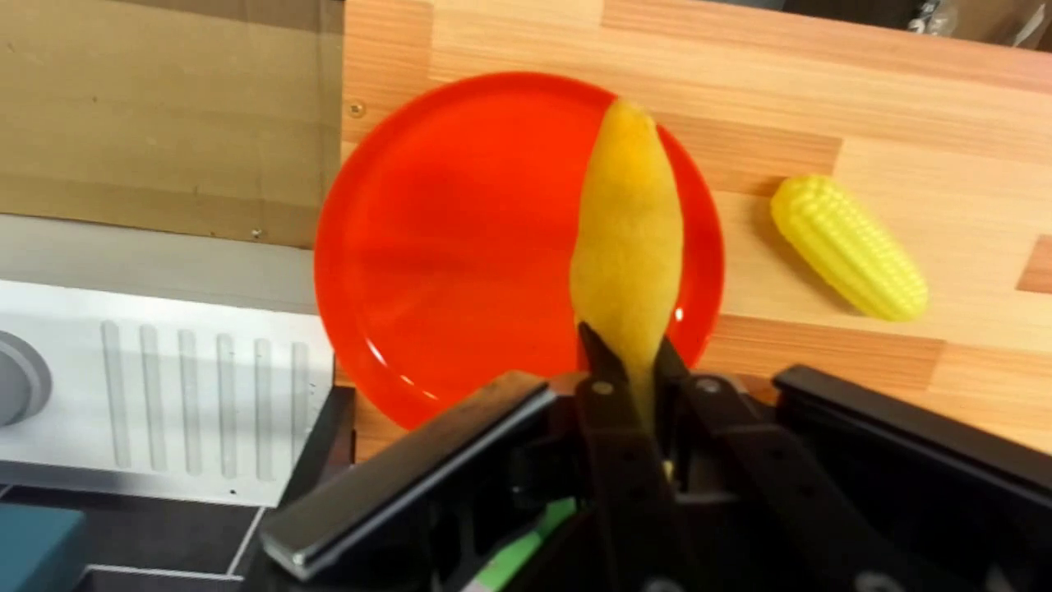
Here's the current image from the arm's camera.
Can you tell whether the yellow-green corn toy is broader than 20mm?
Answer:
Yes.
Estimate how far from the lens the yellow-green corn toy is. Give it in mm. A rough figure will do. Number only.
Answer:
263
